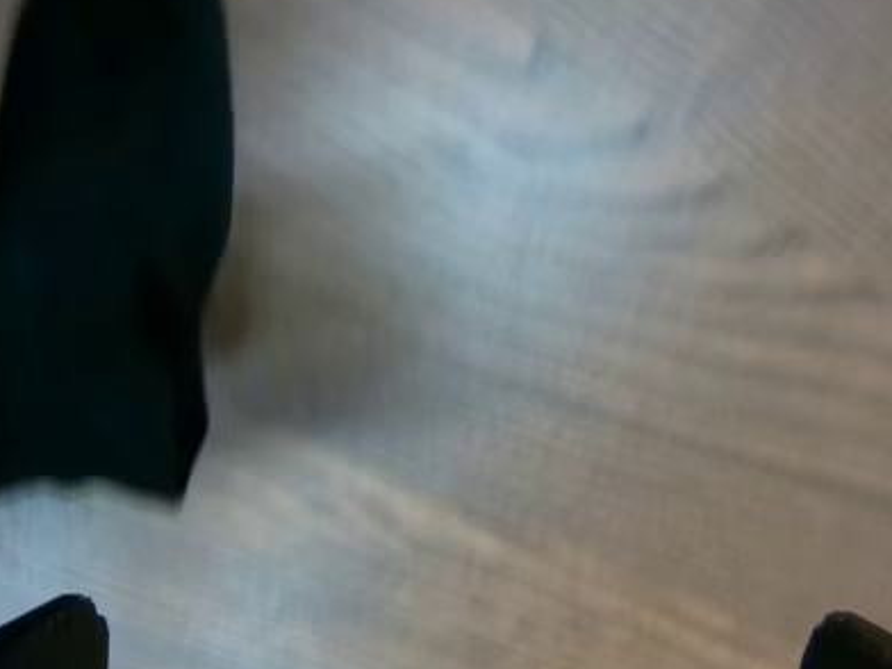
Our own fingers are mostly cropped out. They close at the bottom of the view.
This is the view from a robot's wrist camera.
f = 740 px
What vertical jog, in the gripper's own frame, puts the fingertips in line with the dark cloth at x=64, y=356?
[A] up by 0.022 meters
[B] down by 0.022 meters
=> A
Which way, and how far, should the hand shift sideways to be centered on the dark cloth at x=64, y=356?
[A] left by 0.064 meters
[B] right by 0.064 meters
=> A
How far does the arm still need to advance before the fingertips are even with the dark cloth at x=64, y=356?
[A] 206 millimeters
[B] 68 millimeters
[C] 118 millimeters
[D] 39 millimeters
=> D
